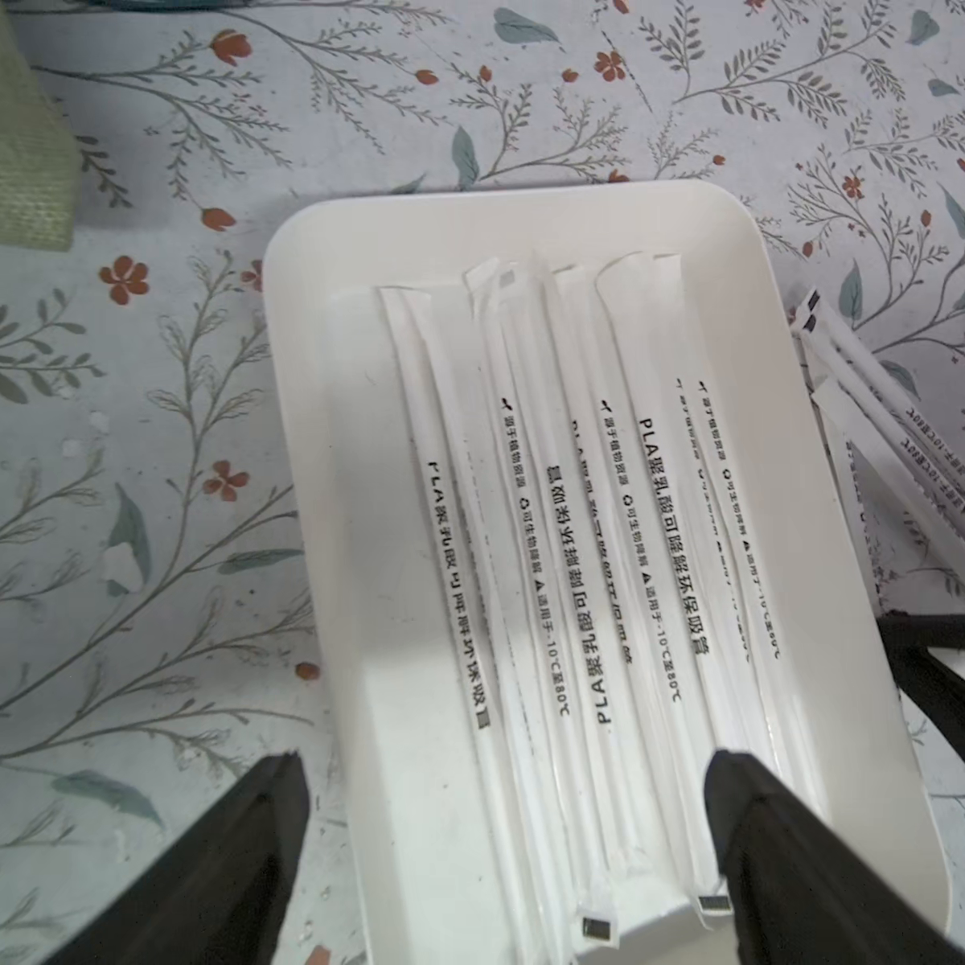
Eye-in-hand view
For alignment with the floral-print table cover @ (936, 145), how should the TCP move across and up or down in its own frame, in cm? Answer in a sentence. To center the floral-print table cover @ (936, 145) on the tool axis, the gripper moves 23.7 cm to the right and 10.7 cm up.
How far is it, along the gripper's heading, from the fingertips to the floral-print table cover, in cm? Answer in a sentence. The fingertips would come level with the floral-print table cover after a forward move of 29.2 cm.
